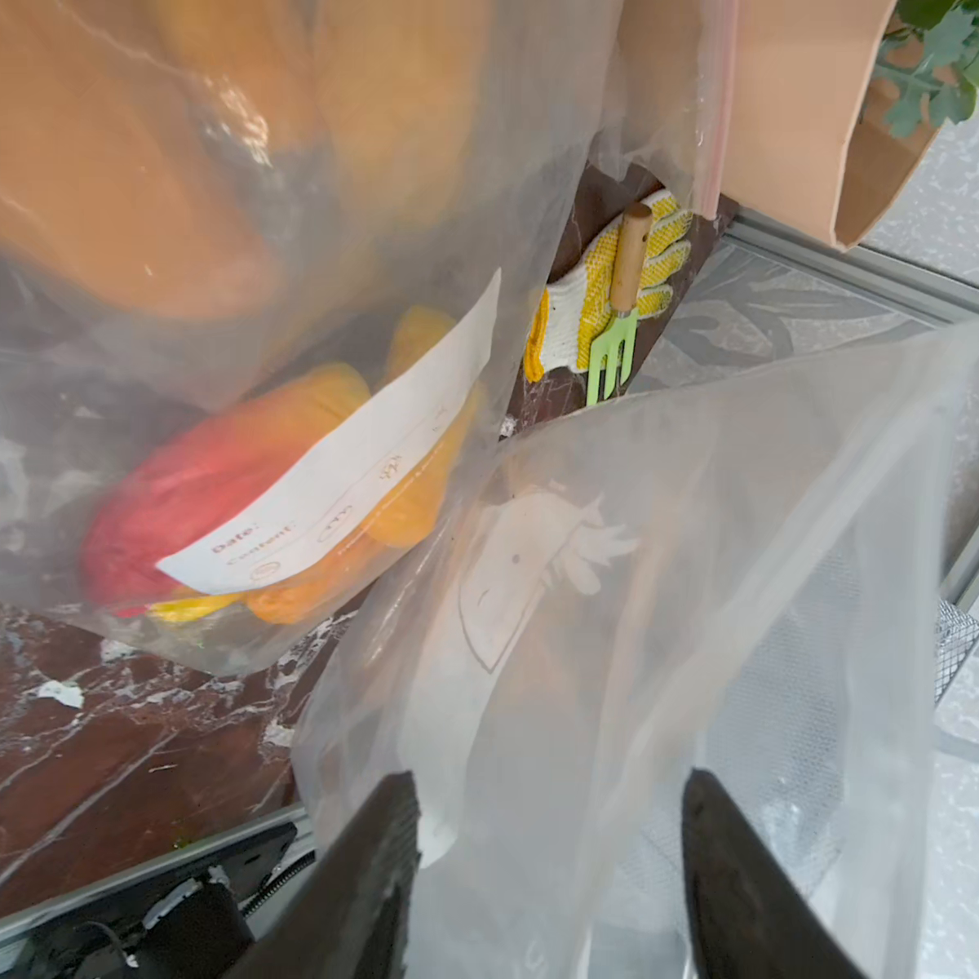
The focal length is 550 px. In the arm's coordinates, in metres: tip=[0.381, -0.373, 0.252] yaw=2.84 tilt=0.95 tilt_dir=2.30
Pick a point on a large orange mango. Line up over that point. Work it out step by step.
Large orange mango: at (7, 99)
Spot straight below the gripper: (21, 281)
Offset right in the image: about 0.016 m, after correcting for the viewing angle (in raw pixels, the point is left of the landing spot)
Offset up in the image: about 0.060 m
Image right, in the arm's axes = (cos(yaw), sin(yaw)) = (cos(2.84), sin(2.84)) = (-0.955, 0.297)
Image up, in the arm's axes = (-sin(yaw), cos(yaw)) = (-0.297, -0.955)
Move = offset right * image right + offset up * image up = 0.016 * (-0.955, 0.297) + 0.060 * (-0.297, -0.955) = (-0.033, -0.053) m
Target = tip + move = (0.381, -0.373) + (-0.033, -0.053) = (0.348, -0.426) m
Distance to move = sqrt((-0.033)^2 + (-0.053)^2) = 0.062 m
Already lined up (within 0.02 m)? 0.062 >= 0.02, so no
